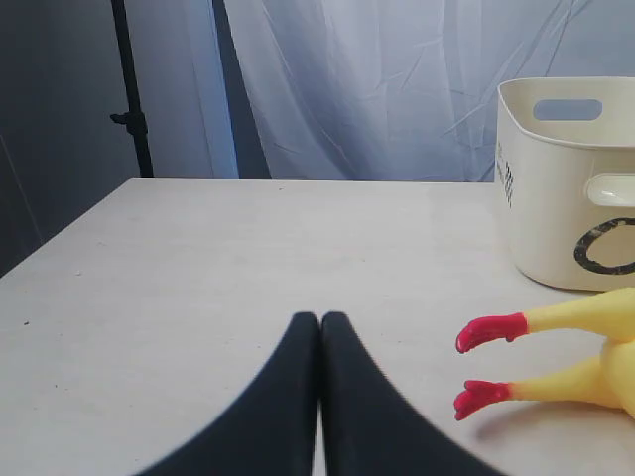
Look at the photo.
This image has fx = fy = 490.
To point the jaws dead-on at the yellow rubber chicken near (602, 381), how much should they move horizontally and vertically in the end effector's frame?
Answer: 18.2cm to the right, 13.9cm down.
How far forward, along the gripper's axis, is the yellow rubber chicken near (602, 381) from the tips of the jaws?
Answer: Roughly 15.8cm.
